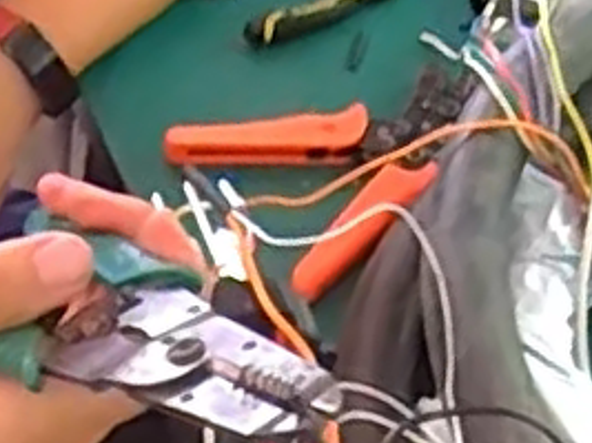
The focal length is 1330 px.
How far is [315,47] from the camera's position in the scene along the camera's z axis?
0.819m

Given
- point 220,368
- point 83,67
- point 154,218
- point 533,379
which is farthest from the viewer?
point 83,67

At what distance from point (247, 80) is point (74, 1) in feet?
0.370

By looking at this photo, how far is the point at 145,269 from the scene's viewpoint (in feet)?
1.250

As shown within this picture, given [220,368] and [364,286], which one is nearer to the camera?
[220,368]

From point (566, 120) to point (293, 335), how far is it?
0.286 meters

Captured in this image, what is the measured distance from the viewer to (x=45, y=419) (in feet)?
1.211

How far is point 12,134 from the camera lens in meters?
0.762

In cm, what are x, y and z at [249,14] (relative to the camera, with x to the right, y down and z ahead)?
(-2.9, -12.9, 82.9)

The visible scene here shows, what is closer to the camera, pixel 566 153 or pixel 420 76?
pixel 566 153

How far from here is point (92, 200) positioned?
40.6 centimetres

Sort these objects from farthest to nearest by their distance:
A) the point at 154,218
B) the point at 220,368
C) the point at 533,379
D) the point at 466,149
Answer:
1. the point at 466,149
2. the point at 533,379
3. the point at 154,218
4. the point at 220,368

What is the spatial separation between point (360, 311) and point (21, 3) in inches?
10.92

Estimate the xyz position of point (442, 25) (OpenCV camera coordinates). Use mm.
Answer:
(90, -120, 823)

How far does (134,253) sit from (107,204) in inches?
0.89

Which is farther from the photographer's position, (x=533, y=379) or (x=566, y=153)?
(x=566, y=153)

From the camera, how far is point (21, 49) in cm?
75.3

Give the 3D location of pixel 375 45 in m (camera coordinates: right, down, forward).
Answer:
(0.049, -0.108, 0.818)

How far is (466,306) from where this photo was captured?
579 mm

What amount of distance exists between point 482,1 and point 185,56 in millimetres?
185

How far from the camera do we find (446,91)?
30.51 inches

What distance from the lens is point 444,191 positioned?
624 mm

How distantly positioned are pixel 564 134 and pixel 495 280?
0.339ft
